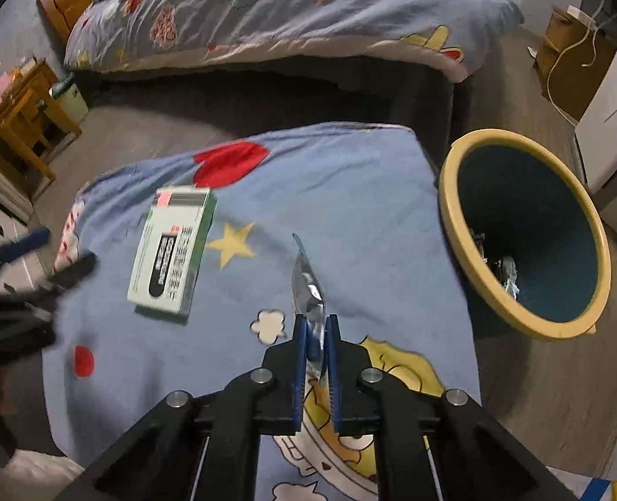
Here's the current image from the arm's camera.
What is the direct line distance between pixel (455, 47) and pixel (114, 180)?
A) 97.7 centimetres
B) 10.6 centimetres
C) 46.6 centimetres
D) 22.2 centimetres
C
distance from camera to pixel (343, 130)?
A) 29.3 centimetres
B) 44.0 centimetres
A
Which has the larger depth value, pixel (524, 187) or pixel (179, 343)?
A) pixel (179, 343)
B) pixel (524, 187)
B
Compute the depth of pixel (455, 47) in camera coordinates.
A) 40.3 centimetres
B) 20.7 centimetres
B
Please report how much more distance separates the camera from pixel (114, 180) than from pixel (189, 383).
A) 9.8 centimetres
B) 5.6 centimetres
A
